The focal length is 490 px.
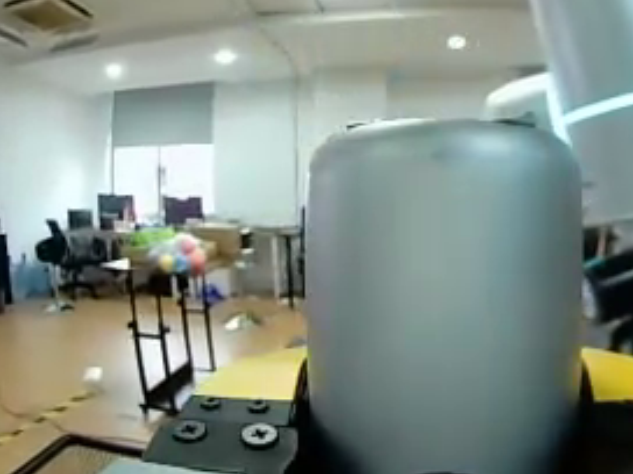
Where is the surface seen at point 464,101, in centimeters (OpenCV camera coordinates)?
(147.7, -137.1, 468.0)

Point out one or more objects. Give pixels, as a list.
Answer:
- probe (443, 335)

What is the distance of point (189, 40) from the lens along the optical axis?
431.8cm

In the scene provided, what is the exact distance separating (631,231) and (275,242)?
501.1cm

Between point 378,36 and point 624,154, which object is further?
point 378,36

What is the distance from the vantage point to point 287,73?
506.4cm

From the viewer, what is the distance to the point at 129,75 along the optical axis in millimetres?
5172

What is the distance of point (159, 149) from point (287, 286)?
2.09 m

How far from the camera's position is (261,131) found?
5.15 metres

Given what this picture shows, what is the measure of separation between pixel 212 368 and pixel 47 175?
3.64m

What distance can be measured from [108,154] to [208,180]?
159.4cm

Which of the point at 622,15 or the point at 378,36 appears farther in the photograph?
the point at 378,36

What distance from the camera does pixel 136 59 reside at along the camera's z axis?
4.69 meters

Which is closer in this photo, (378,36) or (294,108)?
(378,36)

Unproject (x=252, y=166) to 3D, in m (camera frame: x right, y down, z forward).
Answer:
(-0.688, -0.723, 5.185)

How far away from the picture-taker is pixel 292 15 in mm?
3940

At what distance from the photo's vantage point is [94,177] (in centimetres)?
579.0

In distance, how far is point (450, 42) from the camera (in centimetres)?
437.1
